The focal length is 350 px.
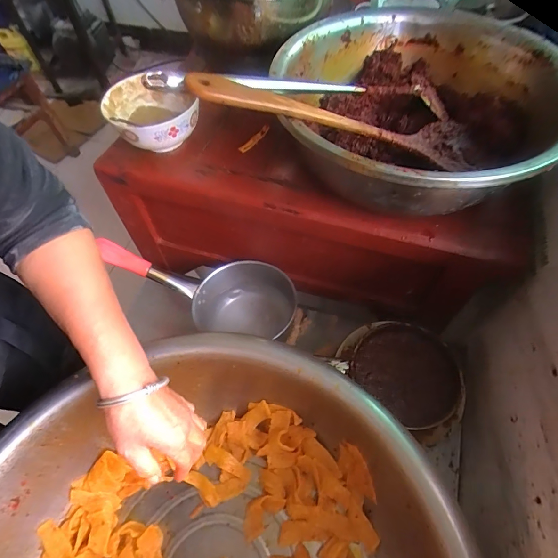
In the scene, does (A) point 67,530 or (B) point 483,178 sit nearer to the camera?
(B) point 483,178

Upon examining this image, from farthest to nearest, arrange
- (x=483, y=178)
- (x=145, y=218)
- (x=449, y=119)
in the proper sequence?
(x=145, y=218) → (x=449, y=119) → (x=483, y=178)

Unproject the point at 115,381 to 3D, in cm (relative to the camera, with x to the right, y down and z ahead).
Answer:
(-15.8, 10.0, 33.7)

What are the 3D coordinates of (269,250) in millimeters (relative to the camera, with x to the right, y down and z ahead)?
(-15, -45, 578)

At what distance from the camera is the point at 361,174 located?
1.128 feet

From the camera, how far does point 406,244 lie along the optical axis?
444mm

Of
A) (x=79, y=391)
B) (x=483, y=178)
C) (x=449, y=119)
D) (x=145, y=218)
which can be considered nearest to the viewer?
(x=483, y=178)

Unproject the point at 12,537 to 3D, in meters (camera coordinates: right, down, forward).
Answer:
(-0.317, 0.308, 0.408)

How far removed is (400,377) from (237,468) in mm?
269

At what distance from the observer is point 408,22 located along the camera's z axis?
1.700 ft

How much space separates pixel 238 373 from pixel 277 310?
205mm

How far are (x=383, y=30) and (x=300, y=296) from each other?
423 mm

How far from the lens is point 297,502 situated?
1.525 ft

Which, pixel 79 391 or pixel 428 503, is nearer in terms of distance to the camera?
pixel 428 503

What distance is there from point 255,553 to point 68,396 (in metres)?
0.315

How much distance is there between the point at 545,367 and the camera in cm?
36.5

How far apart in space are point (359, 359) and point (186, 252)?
14.24 inches

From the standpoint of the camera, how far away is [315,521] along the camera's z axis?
17.85 inches

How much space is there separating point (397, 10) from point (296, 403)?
59.0cm

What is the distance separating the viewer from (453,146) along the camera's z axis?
46.7 cm

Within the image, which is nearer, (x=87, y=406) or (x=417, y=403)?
(x=87, y=406)

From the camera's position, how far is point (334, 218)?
466 millimetres

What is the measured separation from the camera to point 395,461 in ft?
1.228
